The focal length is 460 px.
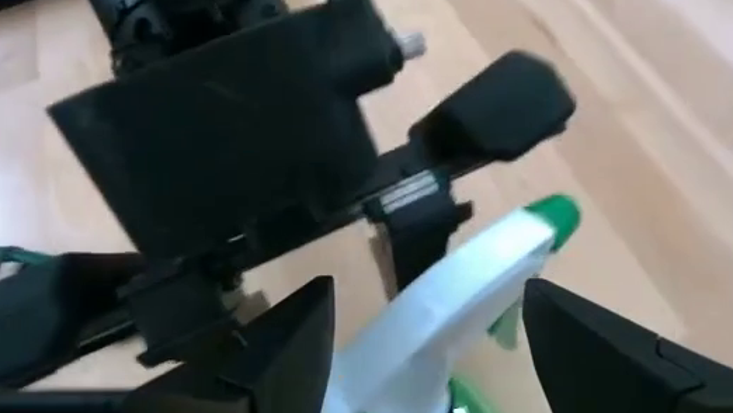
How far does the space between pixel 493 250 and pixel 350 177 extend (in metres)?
0.04

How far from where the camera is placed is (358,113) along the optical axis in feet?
0.28

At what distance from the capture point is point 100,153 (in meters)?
0.07

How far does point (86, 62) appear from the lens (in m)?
0.39

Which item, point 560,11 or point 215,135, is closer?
point 215,135

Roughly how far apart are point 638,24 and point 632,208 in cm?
15.3

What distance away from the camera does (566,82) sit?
0.31 metres

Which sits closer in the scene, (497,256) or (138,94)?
(138,94)

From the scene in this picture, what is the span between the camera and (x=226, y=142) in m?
0.08

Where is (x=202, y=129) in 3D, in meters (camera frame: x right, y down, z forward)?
(-0.026, -0.012, 0.076)

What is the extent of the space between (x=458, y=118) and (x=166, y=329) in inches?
4.04

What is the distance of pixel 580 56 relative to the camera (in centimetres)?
31.6

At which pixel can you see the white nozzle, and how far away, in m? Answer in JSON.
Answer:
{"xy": [430, 322], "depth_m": 0.101}

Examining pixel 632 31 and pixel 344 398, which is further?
pixel 632 31

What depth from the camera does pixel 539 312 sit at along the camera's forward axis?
95 mm

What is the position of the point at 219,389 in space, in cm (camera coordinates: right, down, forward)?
(-1.9, 2.3, 5.8)

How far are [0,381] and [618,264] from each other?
264 mm

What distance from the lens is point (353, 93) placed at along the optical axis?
8.2 cm
